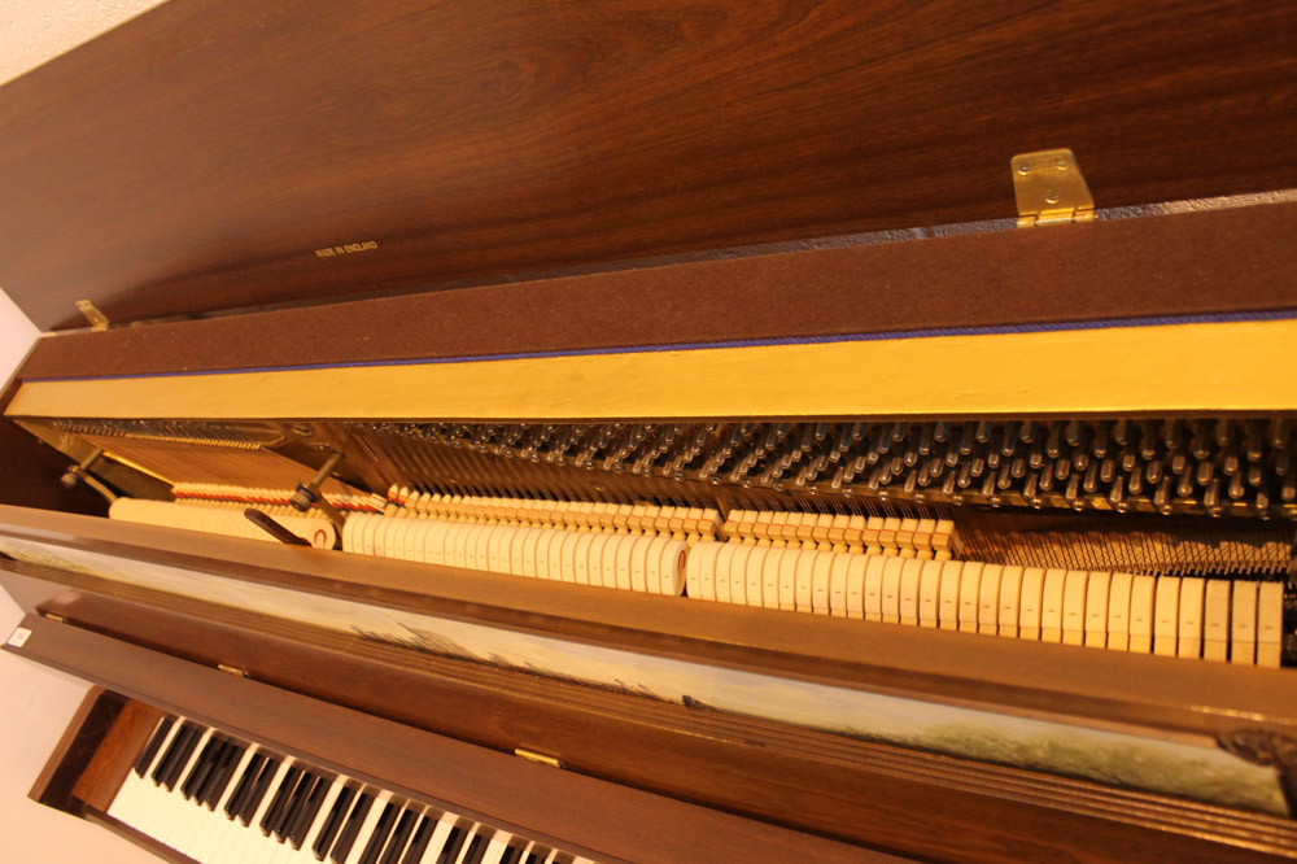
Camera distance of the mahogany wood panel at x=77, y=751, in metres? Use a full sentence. In this image, the depth of the mahogany wood panel at x=77, y=751 is roughly 1.448 m.
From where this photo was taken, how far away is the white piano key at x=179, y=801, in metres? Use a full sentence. Along the camera's viewing axis, the white piano key at x=179, y=801 is 1.375 m out.
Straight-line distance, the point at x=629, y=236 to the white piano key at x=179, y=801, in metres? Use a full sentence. The real-world distance between the point at x=629, y=236 and the white piano key at x=179, y=801 is approximately 0.752 m.
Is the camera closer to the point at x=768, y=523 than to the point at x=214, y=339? Yes
